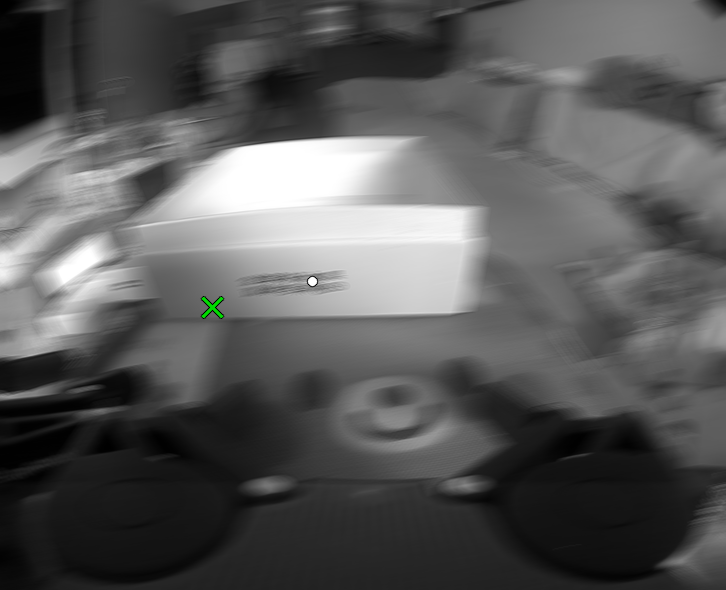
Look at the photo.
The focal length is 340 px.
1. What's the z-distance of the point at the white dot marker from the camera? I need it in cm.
18.2 centimeters.
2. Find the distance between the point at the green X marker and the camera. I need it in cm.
19.2 centimeters.
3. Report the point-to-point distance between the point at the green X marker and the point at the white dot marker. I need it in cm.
6.7 centimeters.
